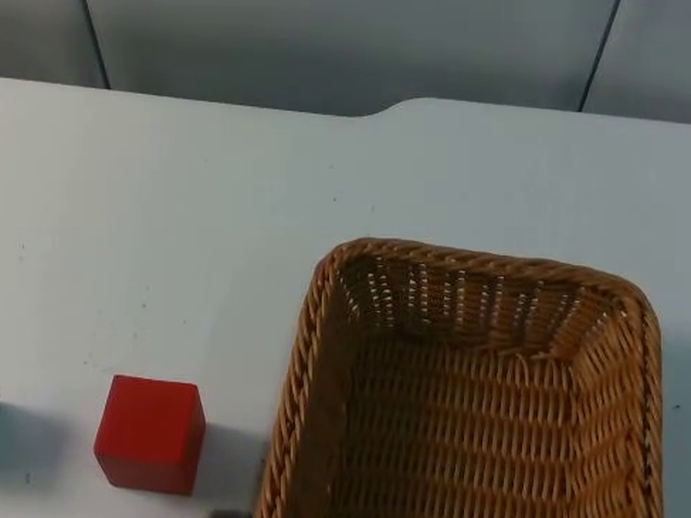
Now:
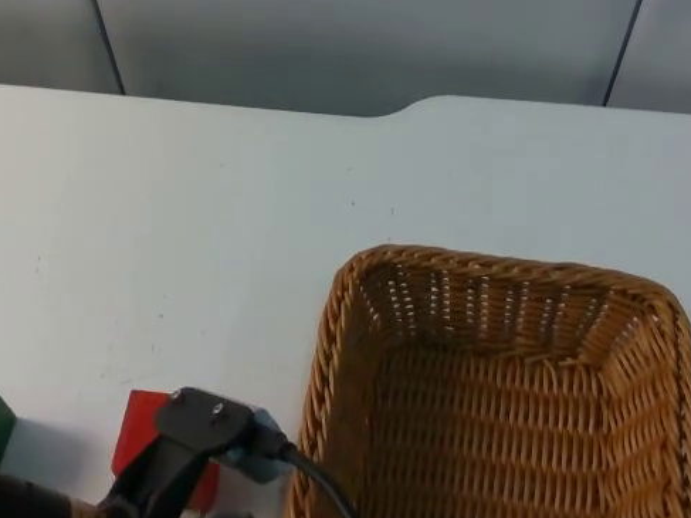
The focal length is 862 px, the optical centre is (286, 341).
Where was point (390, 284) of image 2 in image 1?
[370, 276]
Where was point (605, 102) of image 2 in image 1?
[581, 107]
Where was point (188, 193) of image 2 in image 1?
[175, 184]
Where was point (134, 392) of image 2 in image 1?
[117, 377]
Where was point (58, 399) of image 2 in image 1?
[43, 381]
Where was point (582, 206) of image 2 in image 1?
[558, 207]
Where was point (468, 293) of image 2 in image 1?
[445, 286]
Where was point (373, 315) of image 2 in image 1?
[353, 306]
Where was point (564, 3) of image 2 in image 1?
[545, 10]
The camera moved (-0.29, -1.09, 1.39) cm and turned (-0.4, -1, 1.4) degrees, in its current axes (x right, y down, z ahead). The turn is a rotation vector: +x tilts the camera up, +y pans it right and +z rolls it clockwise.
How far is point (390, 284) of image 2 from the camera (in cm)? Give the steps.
In image 1: (370, 276)
Lens distortion: small
With the camera's turn undone = (370, 276) rotated by (0.4, 1, -1.4) degrees = (384, 268)
Parallax in y = 268 − 284 = -16 px
Pixels from centre = 268 − 341 = -73 px
Depth = (focal length × move down − pixels from centre × move ahead) ÷ parallax = (862 × (-1.09) − (-73) × 1.39) ÷ (-16) = (-939.58 − (-101.47)) ÷ (-16) = -838.11 ÷ (-16) = 52.4 cm
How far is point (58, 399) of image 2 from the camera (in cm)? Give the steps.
In image 1: (43, 381)
Lens distortion: small
With the camera's turn undone = (43, 381) rotated by (0.4, 1, -1.4) degrees = (60, 381)
Parallax in y = 381 − 399 = -18 px
Pixels from centre = 381 − 341 = 40 px
Depth = (focal length × move down − pixels from centre × move ahead) ÷ parallax = (862 × (-1.09) − 40 × 1.39) ÷ (-18) = (-939.58 − 55.6) ÷ (-18) = -995.18 ÷ (-18) = 55.3 cm
